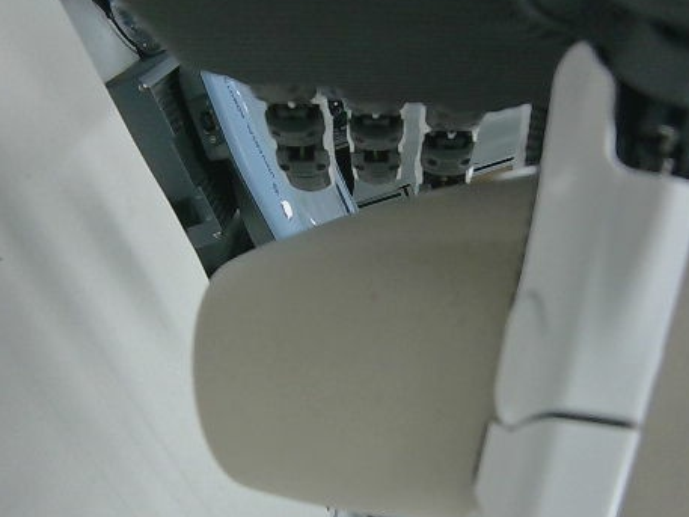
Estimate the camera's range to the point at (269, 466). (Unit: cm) Approximately 12.6 centimeters.
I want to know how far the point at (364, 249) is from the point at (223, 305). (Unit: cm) Somewhere around 3.0 centimeters.
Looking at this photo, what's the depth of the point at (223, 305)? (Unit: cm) Approximately 13.0 centimeters.
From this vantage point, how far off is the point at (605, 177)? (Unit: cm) Close to 7.4 centimeters.
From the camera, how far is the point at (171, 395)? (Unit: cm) Looks like 33.4 centimeters.
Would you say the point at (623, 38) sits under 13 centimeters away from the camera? yes
